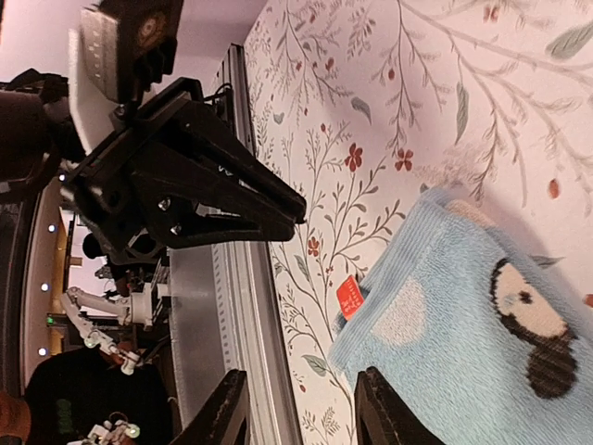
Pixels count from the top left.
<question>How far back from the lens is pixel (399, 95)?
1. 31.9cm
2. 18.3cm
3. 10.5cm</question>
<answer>2.</answer>
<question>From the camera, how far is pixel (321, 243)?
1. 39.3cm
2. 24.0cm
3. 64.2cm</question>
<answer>2.</answer>
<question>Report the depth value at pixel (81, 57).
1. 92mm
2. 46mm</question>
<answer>1.</answer>
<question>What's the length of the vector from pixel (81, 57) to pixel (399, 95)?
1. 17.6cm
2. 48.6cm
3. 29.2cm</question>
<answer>1.</answer>
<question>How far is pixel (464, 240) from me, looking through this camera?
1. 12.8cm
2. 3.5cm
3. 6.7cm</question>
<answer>1.</answer>
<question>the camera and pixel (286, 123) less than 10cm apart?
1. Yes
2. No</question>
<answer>2.</answer>
